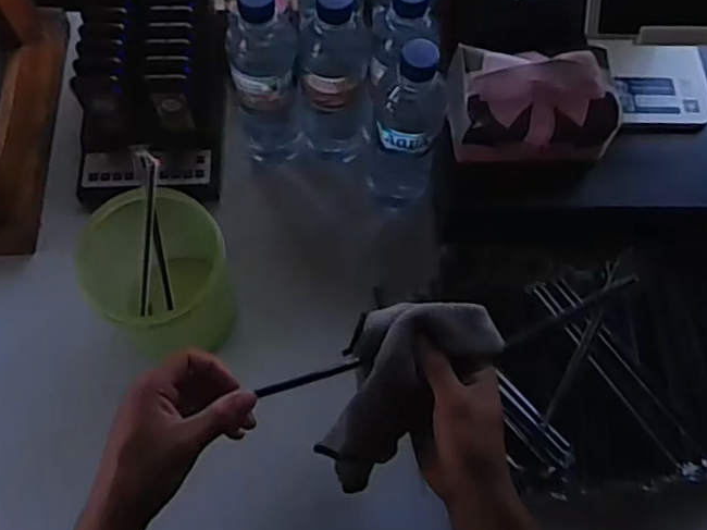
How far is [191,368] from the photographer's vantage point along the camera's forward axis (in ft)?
1.57

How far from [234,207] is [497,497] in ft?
1.30

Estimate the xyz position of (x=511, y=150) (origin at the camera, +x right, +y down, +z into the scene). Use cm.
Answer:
(14.5, -10.5, 60.4)

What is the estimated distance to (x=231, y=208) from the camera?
705 millimetres

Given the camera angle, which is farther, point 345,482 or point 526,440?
point 526,440

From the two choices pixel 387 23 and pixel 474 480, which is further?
pixel 387 23

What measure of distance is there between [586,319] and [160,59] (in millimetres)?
485

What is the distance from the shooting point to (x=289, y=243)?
0.70 metres

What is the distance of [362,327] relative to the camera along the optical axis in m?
0.51

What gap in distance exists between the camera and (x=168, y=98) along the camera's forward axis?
654mm

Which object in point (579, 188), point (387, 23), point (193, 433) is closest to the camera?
point (193, 433)

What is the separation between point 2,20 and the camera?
0.66 m

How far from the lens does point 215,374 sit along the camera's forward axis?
1.586 feet

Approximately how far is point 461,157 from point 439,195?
0.07 meters

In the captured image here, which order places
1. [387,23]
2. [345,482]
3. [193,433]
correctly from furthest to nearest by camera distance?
[387,23]
[345,482]
[193,433]

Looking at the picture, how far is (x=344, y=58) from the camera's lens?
60.2cm

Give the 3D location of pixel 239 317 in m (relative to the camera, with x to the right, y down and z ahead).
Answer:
(-0.113, 0.052, 0.652)

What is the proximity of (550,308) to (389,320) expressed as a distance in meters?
0.20

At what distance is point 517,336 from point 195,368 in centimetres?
30.9

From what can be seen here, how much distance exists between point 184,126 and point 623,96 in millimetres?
449

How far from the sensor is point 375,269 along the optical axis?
0.69 metres

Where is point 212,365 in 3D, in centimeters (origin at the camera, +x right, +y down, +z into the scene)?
(-10.3, 7.3, 48.3)

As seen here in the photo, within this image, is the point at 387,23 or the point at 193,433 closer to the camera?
the point at 193,433
